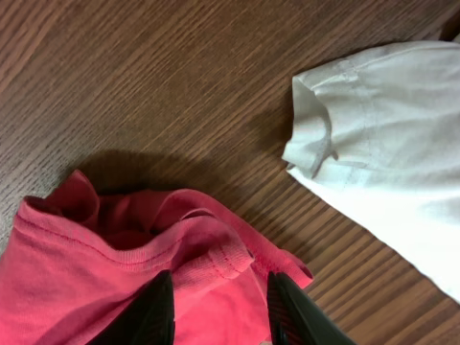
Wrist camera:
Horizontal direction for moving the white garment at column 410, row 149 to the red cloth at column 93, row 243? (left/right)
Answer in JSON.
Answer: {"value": "left"}
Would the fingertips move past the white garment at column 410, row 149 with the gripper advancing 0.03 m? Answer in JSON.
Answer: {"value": false}
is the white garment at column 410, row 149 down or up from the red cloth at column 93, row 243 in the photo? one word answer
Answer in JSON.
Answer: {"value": "up"}
